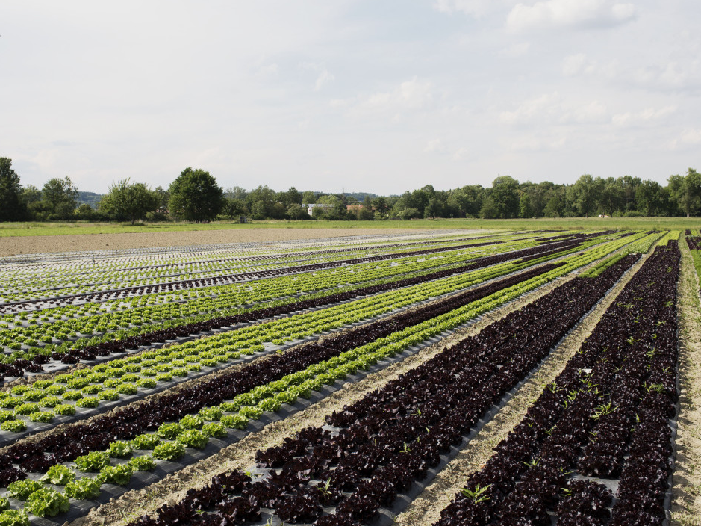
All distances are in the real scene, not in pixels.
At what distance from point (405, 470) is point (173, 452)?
425cm

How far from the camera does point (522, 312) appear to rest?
63.8 feet

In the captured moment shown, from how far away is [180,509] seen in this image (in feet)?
21.4

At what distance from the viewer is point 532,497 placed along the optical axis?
6779mm

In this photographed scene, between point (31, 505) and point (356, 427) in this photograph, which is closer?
point (31, 505)

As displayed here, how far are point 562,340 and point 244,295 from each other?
1558cm

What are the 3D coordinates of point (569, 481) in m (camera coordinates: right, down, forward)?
(3.56, 3.56, 7.35)

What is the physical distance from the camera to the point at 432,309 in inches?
804

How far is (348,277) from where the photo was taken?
1206 inches

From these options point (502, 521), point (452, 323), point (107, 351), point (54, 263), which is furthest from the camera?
point (54, 263)

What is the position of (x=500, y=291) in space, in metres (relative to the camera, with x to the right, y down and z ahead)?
(8.50, 1.60, 25.68)

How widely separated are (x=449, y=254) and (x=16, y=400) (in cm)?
3946

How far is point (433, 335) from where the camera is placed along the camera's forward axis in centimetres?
1691

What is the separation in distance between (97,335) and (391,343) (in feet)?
35.2

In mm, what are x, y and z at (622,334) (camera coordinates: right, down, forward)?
(9343, 2455, 15486)

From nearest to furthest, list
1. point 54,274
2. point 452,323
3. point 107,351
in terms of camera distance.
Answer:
point 107,351
point 452,323
point 54,274

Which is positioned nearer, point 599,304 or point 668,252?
point 599,304

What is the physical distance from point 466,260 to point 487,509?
34.7m

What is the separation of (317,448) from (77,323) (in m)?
14.1

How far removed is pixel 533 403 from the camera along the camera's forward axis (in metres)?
10.7

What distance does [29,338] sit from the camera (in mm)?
15853

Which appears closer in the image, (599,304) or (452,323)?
(452,323)

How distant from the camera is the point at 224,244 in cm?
6154
